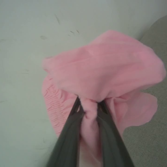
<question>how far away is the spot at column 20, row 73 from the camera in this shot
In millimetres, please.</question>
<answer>315 mm.</answer>
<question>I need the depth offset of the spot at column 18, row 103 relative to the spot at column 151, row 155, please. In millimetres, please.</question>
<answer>93 mm.</answer>
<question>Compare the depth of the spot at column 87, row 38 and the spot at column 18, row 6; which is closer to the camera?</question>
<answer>The spot at column 18, row 6.</answer>
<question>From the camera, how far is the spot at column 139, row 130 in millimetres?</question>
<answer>297 mm.</answer>
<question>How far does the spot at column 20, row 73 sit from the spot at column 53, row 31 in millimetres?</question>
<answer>146 mm.</answer>
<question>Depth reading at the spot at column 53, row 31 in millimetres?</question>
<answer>319 mm.</answer>
